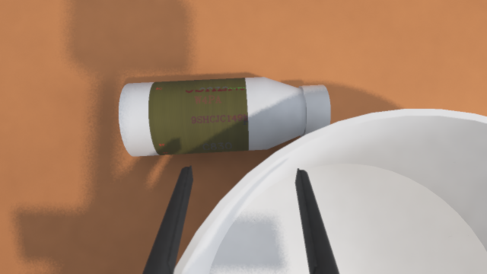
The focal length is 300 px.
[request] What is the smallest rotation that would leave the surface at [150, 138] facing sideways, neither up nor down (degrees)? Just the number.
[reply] 46
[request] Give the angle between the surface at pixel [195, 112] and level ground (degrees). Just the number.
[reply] 10
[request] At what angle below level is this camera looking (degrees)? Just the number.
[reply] 78
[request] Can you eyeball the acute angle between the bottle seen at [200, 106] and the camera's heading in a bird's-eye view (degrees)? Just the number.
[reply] 84
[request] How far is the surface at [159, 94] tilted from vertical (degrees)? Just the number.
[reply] 70
